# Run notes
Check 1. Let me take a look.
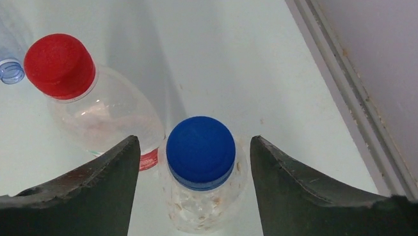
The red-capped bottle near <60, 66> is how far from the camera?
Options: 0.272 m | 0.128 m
0.128 m
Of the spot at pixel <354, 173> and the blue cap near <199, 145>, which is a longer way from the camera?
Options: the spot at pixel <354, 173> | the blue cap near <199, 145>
the spot at pixel <354, 173>
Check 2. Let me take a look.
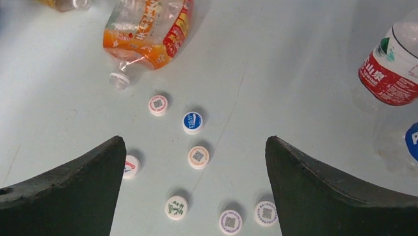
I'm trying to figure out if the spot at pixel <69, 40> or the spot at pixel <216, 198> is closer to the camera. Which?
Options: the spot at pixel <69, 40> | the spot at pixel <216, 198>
the spot at pixel <216, 198>
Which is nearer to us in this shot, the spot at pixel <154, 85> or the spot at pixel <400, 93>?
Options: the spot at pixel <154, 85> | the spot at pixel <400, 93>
the spot at pixel <400, 93>
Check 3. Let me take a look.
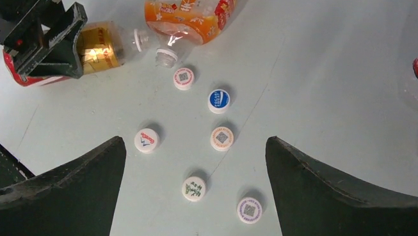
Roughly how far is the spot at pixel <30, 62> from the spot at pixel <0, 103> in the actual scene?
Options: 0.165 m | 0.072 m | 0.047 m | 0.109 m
0.165 m
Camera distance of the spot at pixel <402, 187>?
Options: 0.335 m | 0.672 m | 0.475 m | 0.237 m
0.335 m
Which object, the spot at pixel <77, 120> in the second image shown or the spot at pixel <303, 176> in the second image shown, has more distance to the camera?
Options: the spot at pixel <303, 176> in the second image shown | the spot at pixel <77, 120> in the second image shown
the spot at pixel <77, 120> in the second image shown
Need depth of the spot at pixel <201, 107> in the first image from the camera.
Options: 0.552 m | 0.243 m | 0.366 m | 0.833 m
0.366 m
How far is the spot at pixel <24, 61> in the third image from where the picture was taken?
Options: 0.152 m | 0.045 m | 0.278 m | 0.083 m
0.278 m
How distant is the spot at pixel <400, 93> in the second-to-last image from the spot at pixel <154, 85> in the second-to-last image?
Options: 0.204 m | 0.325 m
0.325 m
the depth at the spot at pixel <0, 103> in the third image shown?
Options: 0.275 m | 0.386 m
0.386 m
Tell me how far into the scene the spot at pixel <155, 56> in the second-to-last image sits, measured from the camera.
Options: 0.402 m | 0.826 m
0.402 m
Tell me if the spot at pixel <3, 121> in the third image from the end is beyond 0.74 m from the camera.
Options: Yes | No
No
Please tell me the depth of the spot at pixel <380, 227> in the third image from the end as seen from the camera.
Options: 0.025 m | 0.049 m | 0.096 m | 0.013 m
0.049 m
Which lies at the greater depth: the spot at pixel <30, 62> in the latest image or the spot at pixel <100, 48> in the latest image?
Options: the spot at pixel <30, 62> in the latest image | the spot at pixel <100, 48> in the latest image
the spot at pixel <100, 48> in the latest image
